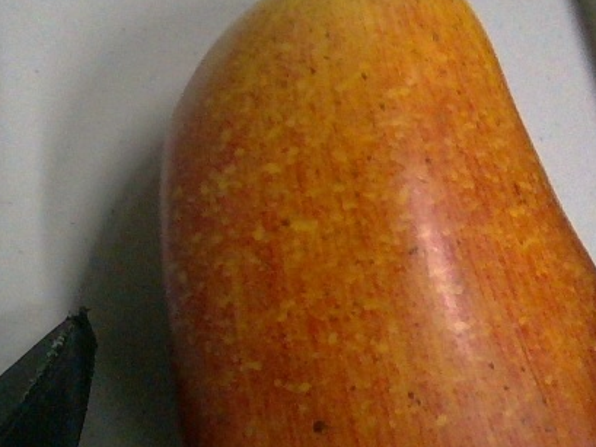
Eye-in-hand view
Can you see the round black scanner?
no
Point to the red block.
no red block in this image
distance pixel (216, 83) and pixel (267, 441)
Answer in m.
0.042
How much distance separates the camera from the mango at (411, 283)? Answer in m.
0.062
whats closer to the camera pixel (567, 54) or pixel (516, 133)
pixel (516, 133)
